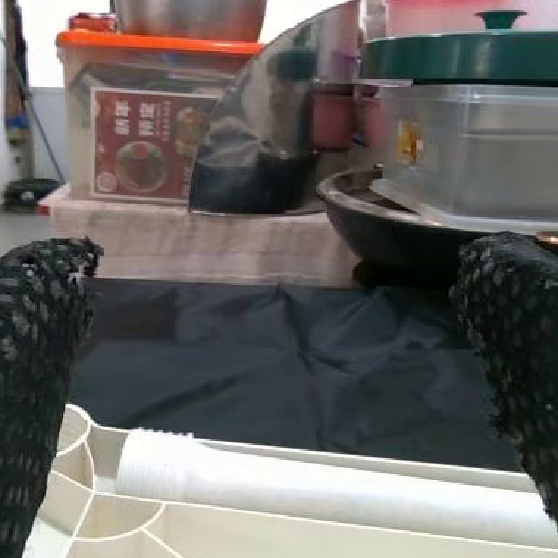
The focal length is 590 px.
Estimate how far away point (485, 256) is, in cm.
9.3
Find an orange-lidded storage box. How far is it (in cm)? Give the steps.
Pixel: (141, 94)
Opposite edges: (148, 200), (159, 38)
Apparent size = √((159 - 148)² + (200 - 38)²) = 162 px
True size ≈ 26.1 cm
Distance from the camera = focal length × true size / apparent size = 590 × 26.1 / 162 = 95.1 cm
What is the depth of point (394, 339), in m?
0.54
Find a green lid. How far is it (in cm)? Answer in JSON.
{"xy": [438, 52], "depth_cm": 62.0}
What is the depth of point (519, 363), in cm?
8.3
